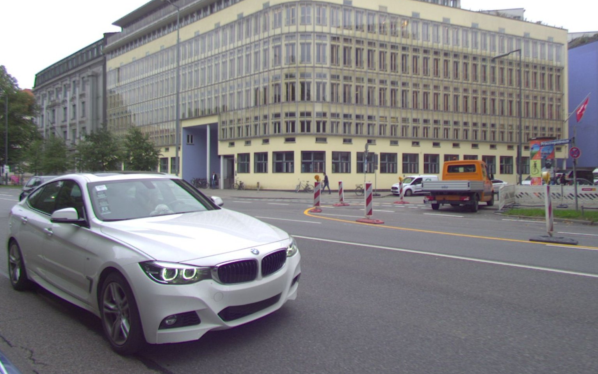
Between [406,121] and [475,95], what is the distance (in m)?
9.10

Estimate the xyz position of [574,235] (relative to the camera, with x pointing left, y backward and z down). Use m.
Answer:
(-6.98, -9.79, 1.19)

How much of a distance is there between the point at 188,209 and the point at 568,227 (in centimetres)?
1181

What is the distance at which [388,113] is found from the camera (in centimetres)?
3668

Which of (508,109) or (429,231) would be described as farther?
(508,109)

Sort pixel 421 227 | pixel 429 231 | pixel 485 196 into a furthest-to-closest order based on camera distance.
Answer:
pixel 485 196 → pixel 421 227 → pixel 429 231

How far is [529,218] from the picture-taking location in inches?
575

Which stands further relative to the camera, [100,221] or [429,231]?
[429,231]

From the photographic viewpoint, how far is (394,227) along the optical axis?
38.7 feet

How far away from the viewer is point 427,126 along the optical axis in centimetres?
3822

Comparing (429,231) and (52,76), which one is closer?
(429,231)

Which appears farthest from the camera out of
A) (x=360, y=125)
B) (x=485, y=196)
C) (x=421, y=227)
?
(x=360, y=125)

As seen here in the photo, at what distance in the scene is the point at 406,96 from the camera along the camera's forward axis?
125 ft

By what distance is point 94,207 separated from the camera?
18.8 ft

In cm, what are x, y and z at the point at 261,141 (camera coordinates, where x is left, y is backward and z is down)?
(348, -3646, -410)

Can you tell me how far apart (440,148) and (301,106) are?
1519cm

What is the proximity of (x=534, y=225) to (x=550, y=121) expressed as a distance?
3917 cm

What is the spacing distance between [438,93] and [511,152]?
1143 centimetres

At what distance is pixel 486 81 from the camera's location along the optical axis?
1599 inches

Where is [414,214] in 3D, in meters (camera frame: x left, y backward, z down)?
(-4.88, -16.46, 1.11)

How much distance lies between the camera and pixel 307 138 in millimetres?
34333

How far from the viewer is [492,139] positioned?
4135cm

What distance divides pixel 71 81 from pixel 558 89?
75117mm
